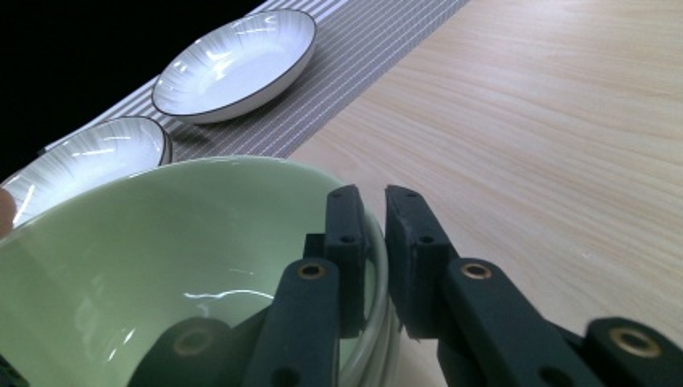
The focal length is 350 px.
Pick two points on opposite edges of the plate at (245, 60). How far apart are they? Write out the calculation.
True span ~ 17.4 cm
Edge pixels: (157, 107), (316, 28)
Span in the image = sqrt((316 - 157)**2 + (107 - 28)**2) = 178 px
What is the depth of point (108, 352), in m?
0.160
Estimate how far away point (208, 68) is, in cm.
40.8
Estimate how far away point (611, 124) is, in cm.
21.0
